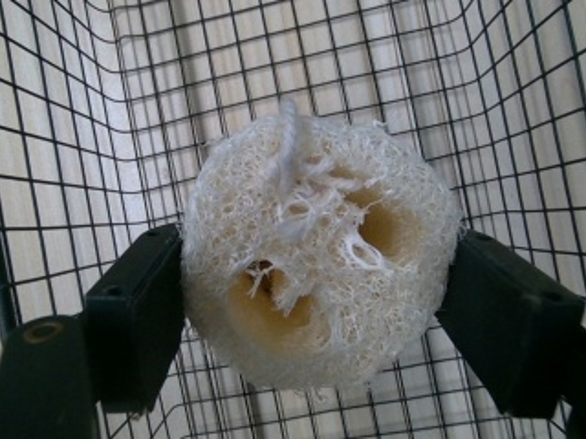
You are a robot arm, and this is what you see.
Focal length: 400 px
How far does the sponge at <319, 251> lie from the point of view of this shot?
Looks like 71 mm.
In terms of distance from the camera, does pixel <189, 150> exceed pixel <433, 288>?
Yes
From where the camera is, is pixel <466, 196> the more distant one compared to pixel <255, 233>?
Yes
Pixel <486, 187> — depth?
Somewhere near 161 mm.
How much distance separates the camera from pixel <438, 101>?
I'd estimate 162 mm.
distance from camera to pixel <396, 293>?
Maybe 74 mm.
